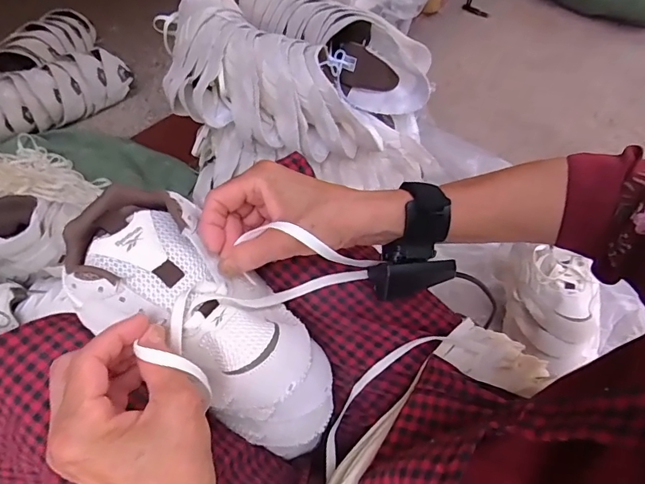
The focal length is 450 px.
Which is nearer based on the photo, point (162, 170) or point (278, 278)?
point (278, 278)

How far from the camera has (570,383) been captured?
291mm

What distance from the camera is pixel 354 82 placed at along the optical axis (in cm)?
85.4

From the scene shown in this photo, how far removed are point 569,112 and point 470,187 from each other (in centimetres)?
106.0

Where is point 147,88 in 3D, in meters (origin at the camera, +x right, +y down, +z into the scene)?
(-0.489, -0.430, 1.254)

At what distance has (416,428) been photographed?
30.3cm

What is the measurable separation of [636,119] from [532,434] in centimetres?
128.4

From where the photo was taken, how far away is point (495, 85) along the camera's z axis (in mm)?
1250

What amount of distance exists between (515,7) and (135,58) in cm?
119.1

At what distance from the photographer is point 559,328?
0.676m

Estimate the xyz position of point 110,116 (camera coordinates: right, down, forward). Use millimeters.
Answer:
(-548, -325, 1161)

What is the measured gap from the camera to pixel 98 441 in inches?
9.19

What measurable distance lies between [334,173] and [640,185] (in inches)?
20.11

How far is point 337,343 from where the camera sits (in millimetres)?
390

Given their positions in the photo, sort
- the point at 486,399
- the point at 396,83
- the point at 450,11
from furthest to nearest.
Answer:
1. the point at 450,11
2. the point at 396,83
3. the point at 486,399

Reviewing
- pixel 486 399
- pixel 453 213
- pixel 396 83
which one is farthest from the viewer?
pixel 396 83

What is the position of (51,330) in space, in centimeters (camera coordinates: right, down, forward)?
(-20.4, 6.7, 33.8)

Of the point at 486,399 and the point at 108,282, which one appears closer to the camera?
the point at 486,399

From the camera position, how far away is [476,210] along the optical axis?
0.345 meters

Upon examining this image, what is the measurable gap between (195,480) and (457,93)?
1.216 metres

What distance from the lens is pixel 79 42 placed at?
1.305 metres

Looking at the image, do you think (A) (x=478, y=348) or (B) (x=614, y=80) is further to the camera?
(B) (x=614, y=80)

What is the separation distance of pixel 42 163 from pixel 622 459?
1.180 metres
